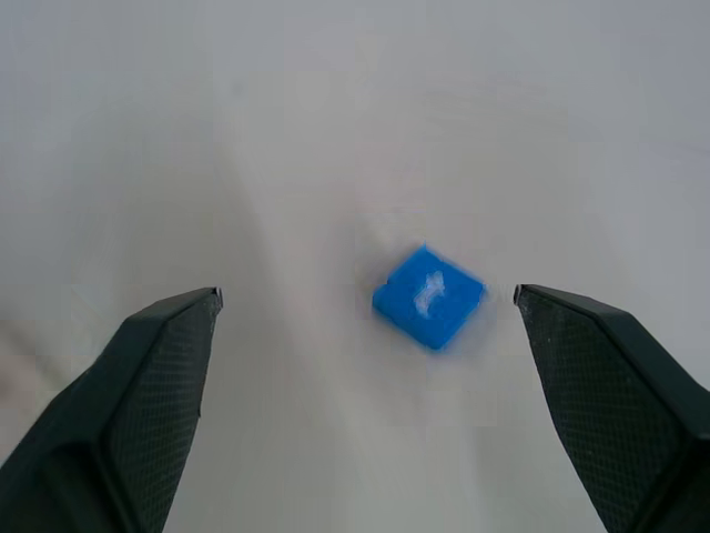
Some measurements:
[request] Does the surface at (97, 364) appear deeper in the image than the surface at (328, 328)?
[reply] Nope.
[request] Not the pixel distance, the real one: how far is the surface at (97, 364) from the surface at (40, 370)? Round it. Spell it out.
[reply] Thirteen centimetres.
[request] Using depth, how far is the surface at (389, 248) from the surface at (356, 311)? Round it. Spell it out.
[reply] Three centimetres.
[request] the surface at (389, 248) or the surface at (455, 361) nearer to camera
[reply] The surface at (455, 361).
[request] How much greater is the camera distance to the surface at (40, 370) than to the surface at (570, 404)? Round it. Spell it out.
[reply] Nine centimetres.
